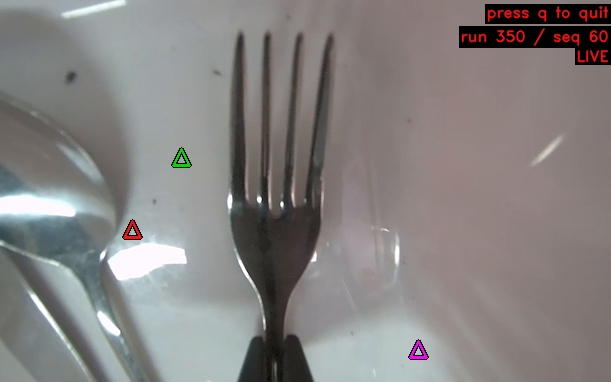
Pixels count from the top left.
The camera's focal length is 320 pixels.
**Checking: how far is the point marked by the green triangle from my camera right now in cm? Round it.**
7 cm or so.

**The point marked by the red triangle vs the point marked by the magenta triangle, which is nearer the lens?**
the point marked by the red triangle

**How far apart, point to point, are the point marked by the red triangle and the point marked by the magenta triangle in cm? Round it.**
approx 10 cm

